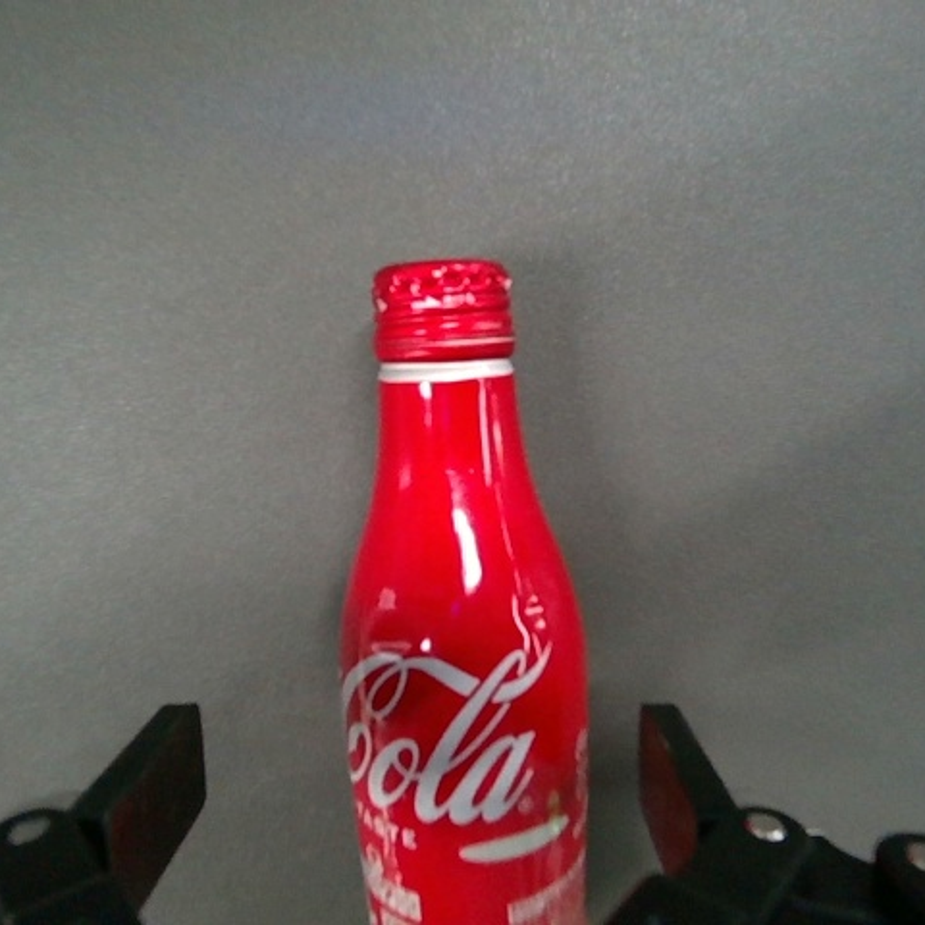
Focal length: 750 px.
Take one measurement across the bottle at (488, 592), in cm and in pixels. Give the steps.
True size ≈ 4.3 cm
Endpoints: (347, 592), (571, 592)
Size in the image = 571 - 347 = 224 px
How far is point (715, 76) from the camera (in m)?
0.16
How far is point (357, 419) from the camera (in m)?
0.17
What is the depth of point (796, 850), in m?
0.09
